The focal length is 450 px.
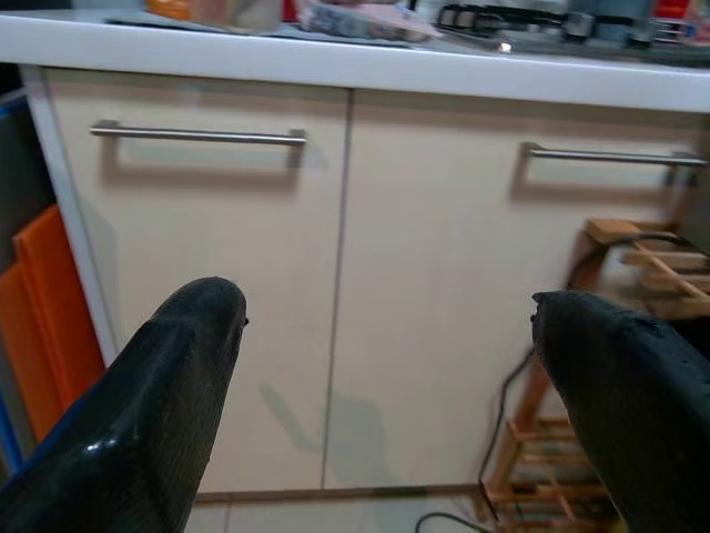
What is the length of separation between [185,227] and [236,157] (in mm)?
104

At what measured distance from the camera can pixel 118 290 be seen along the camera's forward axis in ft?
1.769

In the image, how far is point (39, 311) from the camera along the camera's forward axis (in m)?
0.508

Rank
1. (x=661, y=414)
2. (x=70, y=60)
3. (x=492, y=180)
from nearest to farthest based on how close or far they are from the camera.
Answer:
(x=661, y=414)
(x=70, y=60)
(x=492, y=180)

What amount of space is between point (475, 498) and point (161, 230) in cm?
75.3

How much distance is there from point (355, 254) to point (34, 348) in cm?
38.3

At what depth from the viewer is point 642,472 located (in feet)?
0.228

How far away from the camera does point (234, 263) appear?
534mm

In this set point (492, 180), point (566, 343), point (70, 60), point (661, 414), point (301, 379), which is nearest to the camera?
point (661, 414)

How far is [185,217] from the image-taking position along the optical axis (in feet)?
1.630

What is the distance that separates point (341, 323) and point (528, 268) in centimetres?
25.1

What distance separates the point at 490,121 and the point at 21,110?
0.479 m

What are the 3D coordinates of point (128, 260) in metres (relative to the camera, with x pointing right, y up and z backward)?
(-0.263, 0.002, -0.519)

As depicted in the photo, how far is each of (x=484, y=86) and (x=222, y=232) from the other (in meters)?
0.319

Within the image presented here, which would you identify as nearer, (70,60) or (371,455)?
(70,60)

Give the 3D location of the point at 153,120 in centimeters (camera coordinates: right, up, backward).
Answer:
(-19.8, 13.9, -44.0)

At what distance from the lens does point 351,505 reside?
2.776 ft

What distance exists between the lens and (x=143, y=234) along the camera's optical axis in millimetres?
504

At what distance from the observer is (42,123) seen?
17.16 inches

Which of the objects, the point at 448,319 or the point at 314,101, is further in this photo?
the point at 448,319

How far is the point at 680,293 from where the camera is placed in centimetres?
42.7

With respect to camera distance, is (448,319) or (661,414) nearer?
(661,414)

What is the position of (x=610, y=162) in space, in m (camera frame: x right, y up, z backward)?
(0.287, 0.112, -0.504)
